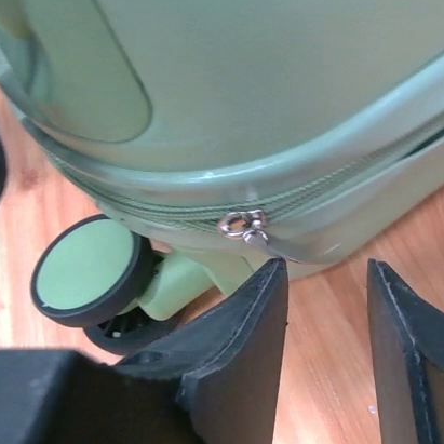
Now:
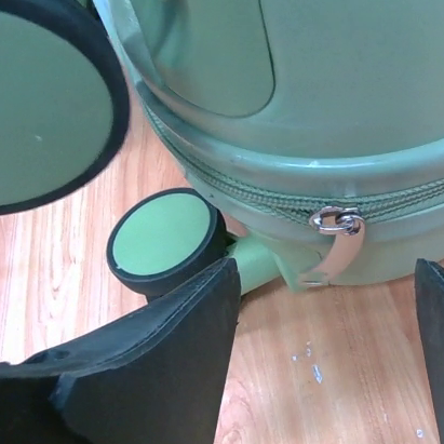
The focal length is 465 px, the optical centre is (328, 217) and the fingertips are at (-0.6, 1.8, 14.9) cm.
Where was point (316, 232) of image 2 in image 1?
[228, 238]
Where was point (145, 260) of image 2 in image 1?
[72, 293]
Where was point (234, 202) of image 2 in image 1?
[146, 222]
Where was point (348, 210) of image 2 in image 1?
[252, 212]
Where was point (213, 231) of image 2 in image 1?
[138, 252]
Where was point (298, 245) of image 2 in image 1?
[222, 253]
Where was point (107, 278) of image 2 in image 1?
[38, 318]
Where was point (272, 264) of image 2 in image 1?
[203, 275]
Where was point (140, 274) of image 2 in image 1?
[70, 308]
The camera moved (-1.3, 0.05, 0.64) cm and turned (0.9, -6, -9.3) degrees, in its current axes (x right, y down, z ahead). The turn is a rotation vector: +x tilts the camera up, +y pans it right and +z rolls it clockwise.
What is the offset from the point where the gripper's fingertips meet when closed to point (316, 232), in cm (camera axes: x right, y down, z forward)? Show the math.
In image 1: (228, 238)
Lens distortion: small
Corrected for the turn = (228, 238) rotated by (-0.9, 6, 9.3) degrees = (275, 233)
Shift in x = 275 − 316 = -41 px
Pixels from centre = 275 − 328 = -53 px
Depth = (focal length × move right − pixels from centre × move ahead) ÷ shift = (465 × (-1.3) − (-53) × 0.64) ÷ (-41) = (-604.5 − (-33.92)) ÷ (-41) = -570.58 ÷ (-41) = 13.9 cm
Right of the camera = (x − centre x) × depth ÷ focal length = (316 − 328) × 13.9 ÷ 465 = -0.4 cm
Down from the camera = (y − centre y) × depth ÷ focal length = (232 − 217) × 13.9 ÷ 465 = 0.4 cm
Offset = (right, down, depth) − fingertips = (-0.4, 0.4, 13.9) − (-0.6, 1.8, 14.9) = (0.2, -1.4, -1.0) cm
Between the fingers? maybe
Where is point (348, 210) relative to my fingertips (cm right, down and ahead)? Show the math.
In image 1: (252, 212)
Lens distortion: small
Corrected for the turn = (252, 212) rotated by (-0.9, 6, 9.3) degrees = (302, 211)
Shift in x = 302 − 348 = -46 px
Pixels from centre = 302 − 328 = -26 px
Depth = (focal length × move right − pixels from centre × move ahead) ÷ shift = (465 × (-1.3) − (-26) × 0.64) ÷ (-46) = (-604.5 − (-16.64)) ÷ (-46) = -587.86 ÷ (-46) = 12.8 cm
Right of the camera = (x − centre x) × depth ÷ focal length = (348 − 328) × 12.8 ÷ 465 = 0.6 cm
Down from the camera = (y − centre y) × depth ÷ focal length = (210 − 217) × 12.8 ÷ 465 = -0.2 cm
Offset = (right, down, depth) − fingertips = (0.6, -0.2, 12.8) − (-0.6, 1.8, 14.9) = (1.2, -2.0, -2.1) cm
Between the fingers? no
